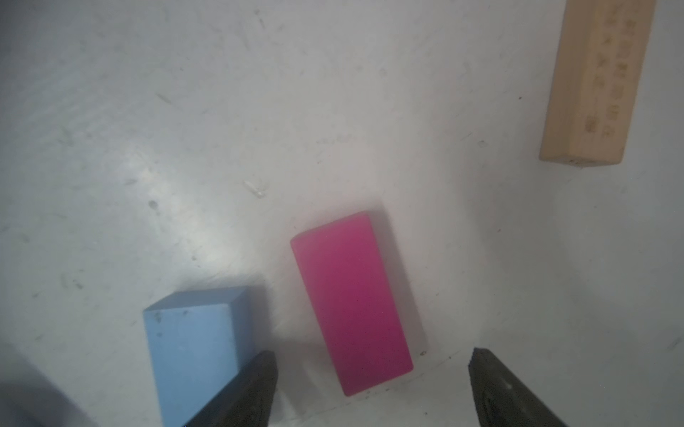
[request] In Hebrew reading order, which of the light blue block at (198, 325) or the wooden block at (606, 27) would be read last?
[reply] the light blue block
[request] If you number the objects in this photo along a horizontal line so that the wooden block at (606, 27) gets a smaller number than the light blue block at (198, 325), do you start counting from the right or left?
[reply] right
